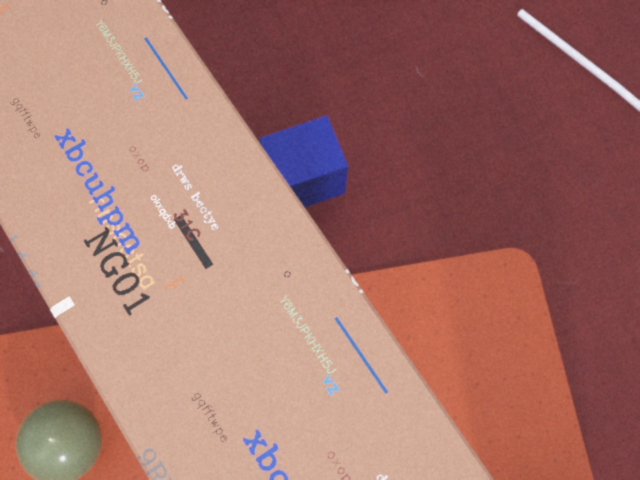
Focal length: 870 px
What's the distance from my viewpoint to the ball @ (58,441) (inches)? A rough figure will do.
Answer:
about 16 inches
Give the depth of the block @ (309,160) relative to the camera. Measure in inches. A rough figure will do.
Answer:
about 17 inches
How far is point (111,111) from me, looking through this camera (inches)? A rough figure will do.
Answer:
about 8 inches
